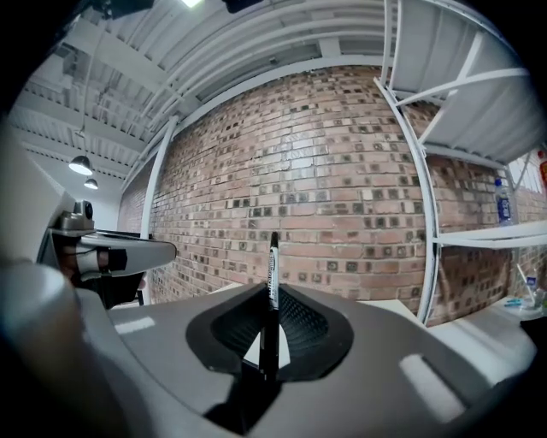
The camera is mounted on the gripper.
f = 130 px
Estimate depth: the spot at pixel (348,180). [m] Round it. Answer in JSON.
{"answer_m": 0.53}
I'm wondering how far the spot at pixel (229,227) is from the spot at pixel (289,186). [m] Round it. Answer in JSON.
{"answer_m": 0.41}
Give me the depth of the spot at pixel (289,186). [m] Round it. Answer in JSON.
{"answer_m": 0.63}
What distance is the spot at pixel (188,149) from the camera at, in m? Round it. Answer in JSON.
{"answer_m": 1.11}
